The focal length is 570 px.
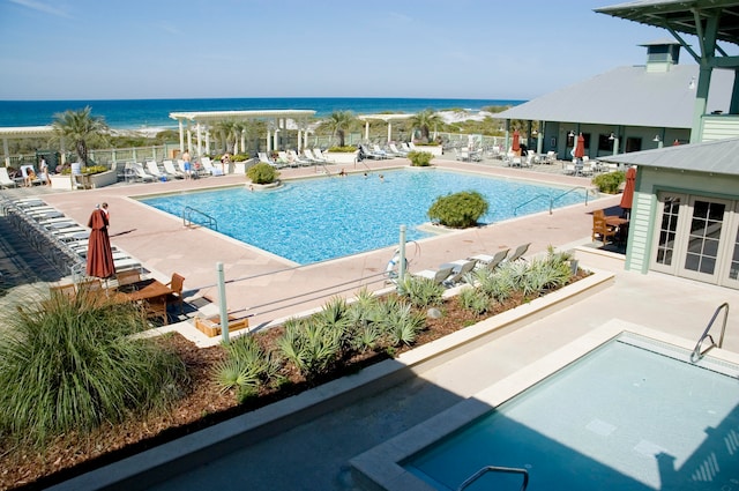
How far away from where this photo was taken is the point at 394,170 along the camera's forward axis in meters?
28.6

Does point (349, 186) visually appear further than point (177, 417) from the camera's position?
Yes

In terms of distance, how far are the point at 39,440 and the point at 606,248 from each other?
40.1 feet

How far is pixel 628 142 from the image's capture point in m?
28.9

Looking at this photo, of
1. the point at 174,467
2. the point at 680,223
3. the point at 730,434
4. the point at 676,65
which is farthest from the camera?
the point at 676,65

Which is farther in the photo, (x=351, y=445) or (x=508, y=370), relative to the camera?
(x=508, y=370)

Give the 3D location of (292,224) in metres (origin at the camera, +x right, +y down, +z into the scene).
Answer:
(-2.36, -0.64, 17.48)

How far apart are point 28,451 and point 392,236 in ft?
39.4

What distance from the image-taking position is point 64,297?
562cm

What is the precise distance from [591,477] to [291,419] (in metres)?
2.92

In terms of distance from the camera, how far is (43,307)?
5.44m

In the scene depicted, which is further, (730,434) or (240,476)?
(730,434)

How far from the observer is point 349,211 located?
1948cm

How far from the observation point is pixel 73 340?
205 inches

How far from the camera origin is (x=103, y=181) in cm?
2253

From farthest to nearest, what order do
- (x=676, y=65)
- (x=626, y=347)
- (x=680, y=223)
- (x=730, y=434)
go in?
(x=676, y=65) > (x=680, y=223) > (x=626, y=347) > (x=730, y=434)

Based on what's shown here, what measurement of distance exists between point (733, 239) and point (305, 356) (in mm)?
8452

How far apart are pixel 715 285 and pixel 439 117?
28.2 metres

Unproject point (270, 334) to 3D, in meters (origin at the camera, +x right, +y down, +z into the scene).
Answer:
(-1.31, 1.18, 7.57)

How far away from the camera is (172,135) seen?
6016 cm

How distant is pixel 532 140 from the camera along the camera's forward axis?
3591cm

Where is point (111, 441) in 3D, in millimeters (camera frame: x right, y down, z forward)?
(-2302, 1751, 5070)

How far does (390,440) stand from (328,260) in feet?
24.1
